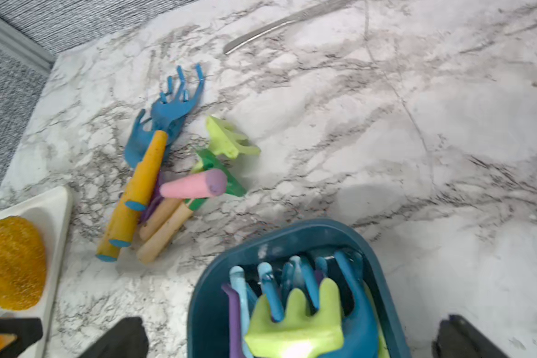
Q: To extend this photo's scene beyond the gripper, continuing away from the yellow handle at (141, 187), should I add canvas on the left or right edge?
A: Right
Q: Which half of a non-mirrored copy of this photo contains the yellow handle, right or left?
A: Left
